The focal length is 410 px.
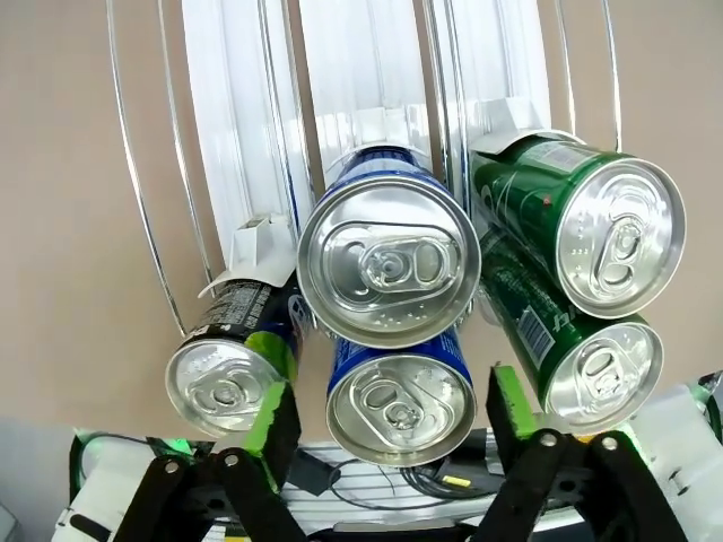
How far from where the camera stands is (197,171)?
0.241 meters

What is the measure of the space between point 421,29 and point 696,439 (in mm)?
562

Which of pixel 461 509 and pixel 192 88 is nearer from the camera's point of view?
pixel 192 88

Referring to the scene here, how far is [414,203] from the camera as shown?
11.0 centimetres

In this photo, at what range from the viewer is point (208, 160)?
0.232 meters

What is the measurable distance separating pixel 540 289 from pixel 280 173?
0.162 m

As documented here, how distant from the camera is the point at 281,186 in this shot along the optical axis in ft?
0.785

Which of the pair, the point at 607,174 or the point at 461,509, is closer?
the point at 607,174

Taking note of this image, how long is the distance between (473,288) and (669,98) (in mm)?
244

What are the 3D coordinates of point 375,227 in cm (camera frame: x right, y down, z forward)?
(0.2, -1.7, 11.3)

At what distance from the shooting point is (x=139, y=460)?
50.7 cm

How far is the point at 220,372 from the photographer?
0.499 feet

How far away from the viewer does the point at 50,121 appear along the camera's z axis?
221 millimetres

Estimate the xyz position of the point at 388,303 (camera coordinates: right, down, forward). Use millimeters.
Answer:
(6, 4, 121)

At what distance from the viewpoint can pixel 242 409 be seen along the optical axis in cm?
15.8

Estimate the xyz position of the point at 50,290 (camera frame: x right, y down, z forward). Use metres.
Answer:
(-0.277, 0.001, 0.279)

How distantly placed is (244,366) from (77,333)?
254mm

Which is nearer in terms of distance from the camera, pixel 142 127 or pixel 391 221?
pixel 391 221

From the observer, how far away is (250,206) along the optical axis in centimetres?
24.4

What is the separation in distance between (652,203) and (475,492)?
0.552 metres

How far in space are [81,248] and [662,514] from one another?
0.365m

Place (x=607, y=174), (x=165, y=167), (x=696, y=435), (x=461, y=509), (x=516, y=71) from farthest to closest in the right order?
(x=461, y=509), (x=696, y=435), (x=165, y=167), (x=516, y=71), (x=607, y=174)

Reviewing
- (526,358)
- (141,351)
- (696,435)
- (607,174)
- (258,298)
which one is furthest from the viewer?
(696,435)
